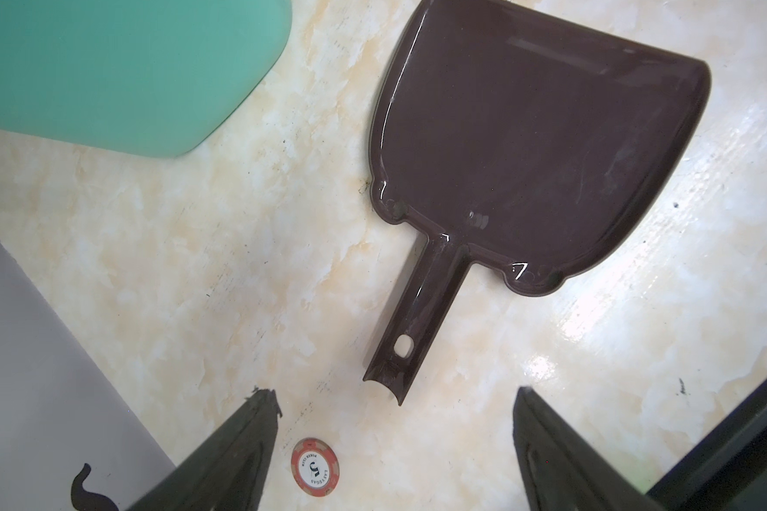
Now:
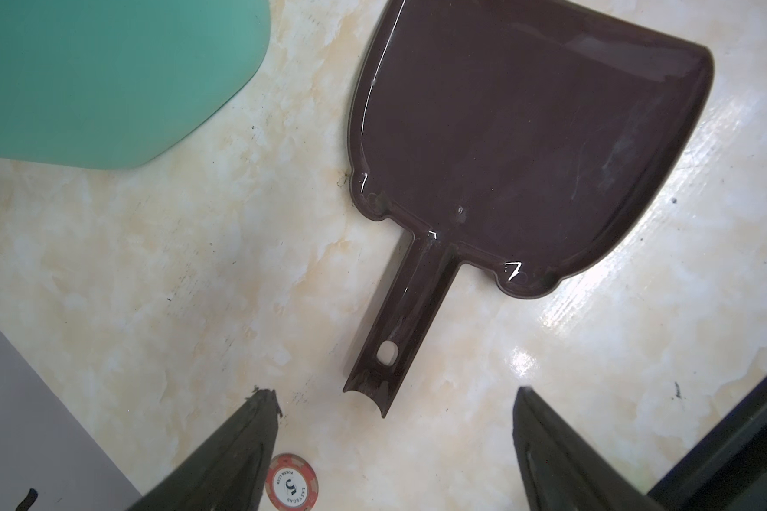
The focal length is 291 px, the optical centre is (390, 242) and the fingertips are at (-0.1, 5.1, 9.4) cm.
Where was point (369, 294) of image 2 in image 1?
[388, 292]
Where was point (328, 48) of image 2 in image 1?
[351, 69]
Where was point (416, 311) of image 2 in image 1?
[430, 308]
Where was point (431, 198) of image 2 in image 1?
[445, 204]
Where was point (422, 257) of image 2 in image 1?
[436, 258]
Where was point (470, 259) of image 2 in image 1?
[480, 260]
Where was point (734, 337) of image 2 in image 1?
[738, 336]
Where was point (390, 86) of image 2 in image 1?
[407, 103]
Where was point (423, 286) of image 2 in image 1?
[436, 285]
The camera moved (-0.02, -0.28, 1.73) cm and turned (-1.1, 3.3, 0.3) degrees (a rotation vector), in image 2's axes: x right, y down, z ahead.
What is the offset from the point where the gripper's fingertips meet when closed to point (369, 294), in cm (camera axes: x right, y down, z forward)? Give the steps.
In image 1: (388, 292)
Lens distortion: small
Corrected for the turn = (388, 292) rotated by (1.1, -3.3, -0.3) degrees = (371, 286)
Shift in y = 286 - 294 = -8 px, too small to triangulate
Estimated depth: about 18.9 cm
Right of the camera: about -1.3 cm
Down from the camera: about 3.1 cm
From the fingertips = (right, down, depth) - fingertips = (-1.3, 3.1, 18.9) - (-0.1, 5.1, 9.4) = (-1.2, -2.0, 9.5) cm
Between the fingers? no
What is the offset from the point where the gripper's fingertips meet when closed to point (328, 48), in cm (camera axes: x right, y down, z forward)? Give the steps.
In image 1: (351, 69)
Lens distortion: small
Corrected for the turn = (351, 69) rotated by (1.1, -3.3, -0.3) degrees = (332, 60)
Shift in y = 60 - 48 = 12 px
Pixels from centre = 60 - 242 = -182 px
Depth = (focal length * move down - pixels from centre * move ahead) / shift = (291 * (-0.28) - (-182) * 1.73) / 12 = (-81.48 - (-314.86)) / 12 = 233.38 / 12 = 19.4 cm
Right of the camera: about -4.2 cm
Down from the camera: about -12.1 cm
From the fingertips = (right, down, depth) - fingertips = (-4.2, -12.1, 19.4) - (-0.1, 5.1, 9.4) = (-4.1, -17.2, 10.0) cm
Between the fingers? no
